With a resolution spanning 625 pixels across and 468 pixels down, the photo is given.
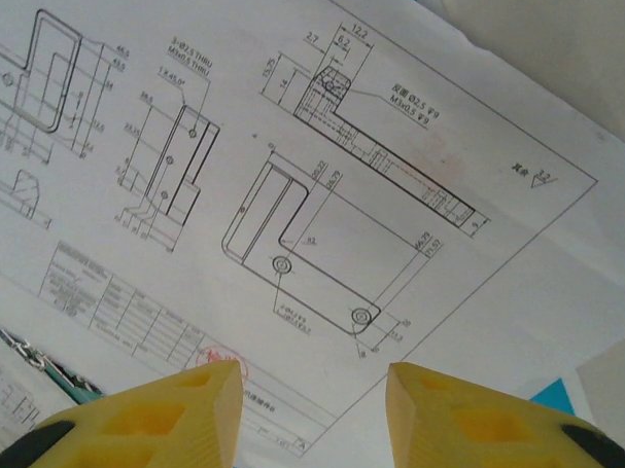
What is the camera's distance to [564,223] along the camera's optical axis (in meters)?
0.112

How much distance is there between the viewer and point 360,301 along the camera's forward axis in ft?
0.491

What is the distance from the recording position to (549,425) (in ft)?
0.207

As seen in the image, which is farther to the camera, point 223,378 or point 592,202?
point 592,202

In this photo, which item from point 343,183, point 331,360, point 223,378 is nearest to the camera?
point 223,378

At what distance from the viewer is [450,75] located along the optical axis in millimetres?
107

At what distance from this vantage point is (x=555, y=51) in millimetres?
96

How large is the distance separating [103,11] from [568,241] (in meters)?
0.158

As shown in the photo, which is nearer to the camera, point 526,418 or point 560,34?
point 526,418

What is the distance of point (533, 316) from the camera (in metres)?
0.127

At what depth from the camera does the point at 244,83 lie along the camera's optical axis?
0.408 ft

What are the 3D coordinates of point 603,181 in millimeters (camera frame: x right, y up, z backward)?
(75, 14, -104)

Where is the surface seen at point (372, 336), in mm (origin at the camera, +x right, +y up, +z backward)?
(23, -39, -154)

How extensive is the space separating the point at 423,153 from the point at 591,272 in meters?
0.058

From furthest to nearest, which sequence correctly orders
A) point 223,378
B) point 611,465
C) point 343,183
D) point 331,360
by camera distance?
1. point 331,360
2. point 343,183
3. point 223,378
4. point 611,465

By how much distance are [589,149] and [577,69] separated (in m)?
0.020

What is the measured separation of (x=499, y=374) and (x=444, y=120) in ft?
0.295

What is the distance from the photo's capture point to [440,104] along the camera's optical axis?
0.111 m

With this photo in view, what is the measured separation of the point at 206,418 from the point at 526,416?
0.053 metres

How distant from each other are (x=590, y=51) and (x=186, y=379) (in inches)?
4.54

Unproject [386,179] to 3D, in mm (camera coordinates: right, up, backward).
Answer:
(23, 17, -126)

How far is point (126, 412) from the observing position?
0.068 meters

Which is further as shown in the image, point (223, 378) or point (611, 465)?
point (223, 378)
